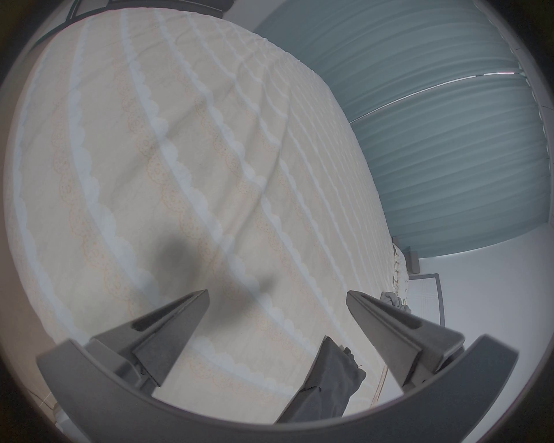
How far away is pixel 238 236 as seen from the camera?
0.152 m

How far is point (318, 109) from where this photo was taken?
447 millimetres

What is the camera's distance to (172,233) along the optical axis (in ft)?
0.356

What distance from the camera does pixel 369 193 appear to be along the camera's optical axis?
75.0 centimetres

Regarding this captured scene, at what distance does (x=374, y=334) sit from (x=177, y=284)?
0.456 feet

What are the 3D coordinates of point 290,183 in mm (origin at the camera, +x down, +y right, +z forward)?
(-60, 23, 232)

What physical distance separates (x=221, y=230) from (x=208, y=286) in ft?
0.178

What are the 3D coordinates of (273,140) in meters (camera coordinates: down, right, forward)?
(-0.127, -0.005, 0.217)

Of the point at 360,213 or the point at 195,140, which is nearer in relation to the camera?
the point at 195,140

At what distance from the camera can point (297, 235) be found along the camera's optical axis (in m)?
0.219

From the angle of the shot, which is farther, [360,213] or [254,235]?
[360,213]

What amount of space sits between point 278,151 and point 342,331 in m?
0.386

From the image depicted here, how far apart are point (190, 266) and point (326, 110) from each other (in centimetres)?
73.4

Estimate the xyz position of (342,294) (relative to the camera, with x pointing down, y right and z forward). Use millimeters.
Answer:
(159, 143, 291)

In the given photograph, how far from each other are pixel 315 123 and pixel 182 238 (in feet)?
1.471

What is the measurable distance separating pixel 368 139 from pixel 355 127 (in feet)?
0.542

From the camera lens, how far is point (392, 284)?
897 mm

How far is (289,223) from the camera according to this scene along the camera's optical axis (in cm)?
21.2

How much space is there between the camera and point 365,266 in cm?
44.4

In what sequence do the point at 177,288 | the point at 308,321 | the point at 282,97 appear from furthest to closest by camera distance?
1. the point at 282,97
2. the point at 308,321
3. the point at 177,288

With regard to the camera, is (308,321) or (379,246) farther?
(379,246)

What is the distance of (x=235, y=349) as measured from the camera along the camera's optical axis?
0.119 meters

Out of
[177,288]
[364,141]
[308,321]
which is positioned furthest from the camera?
[364,141]
